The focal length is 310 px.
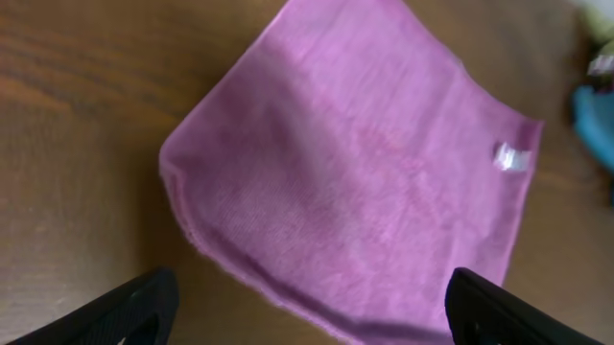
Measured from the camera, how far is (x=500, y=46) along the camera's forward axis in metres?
0.405

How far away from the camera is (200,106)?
20.5 cm

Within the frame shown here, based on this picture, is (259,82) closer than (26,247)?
No

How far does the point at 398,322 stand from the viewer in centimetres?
24.5

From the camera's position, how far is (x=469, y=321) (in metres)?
0.082

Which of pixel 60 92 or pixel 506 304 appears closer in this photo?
pixel 506 304

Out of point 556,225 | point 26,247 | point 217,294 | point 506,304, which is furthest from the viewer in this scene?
point 556,225

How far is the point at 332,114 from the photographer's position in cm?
25.4

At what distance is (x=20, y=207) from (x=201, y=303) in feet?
0.344

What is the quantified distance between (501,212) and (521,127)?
0.128 meters

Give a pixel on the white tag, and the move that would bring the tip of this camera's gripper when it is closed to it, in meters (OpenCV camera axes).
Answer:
[511, 156], offset (0.239, -0.053, 0.269)

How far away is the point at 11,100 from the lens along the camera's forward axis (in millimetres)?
160

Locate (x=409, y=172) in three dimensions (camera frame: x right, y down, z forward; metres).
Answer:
(0.090, 0.000, 0.280)

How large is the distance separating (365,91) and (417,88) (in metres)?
0.069

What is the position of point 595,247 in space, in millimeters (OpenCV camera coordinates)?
(394, 104, 426)

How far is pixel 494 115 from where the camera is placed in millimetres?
366

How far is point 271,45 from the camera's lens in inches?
9.42

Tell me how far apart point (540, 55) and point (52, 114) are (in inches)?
22.84
